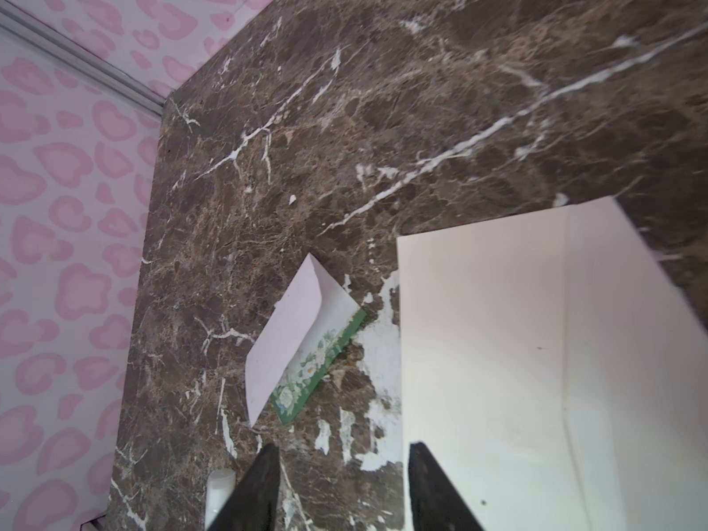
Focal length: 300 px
As far as I can tell, point (337, 352) is 247 mm from the camera.
As far as I can tell, point (38, 463) is 430 mm from the camera.
As far as I can tell, point (29, 124) is 462 mm from the camera.
As far as I can tell, point (563, 473) is 159 mm from the camera.
As far as I can tell, point (243, 509) is 65 mm from the camera.
As far as I can tell, point (560, 467) is 160 mm from the camera.
The scene depth at point (580, 470) is 156 mm.
Measured point to point, point (580, 470) and point (337, 352) are 160 mm apart.
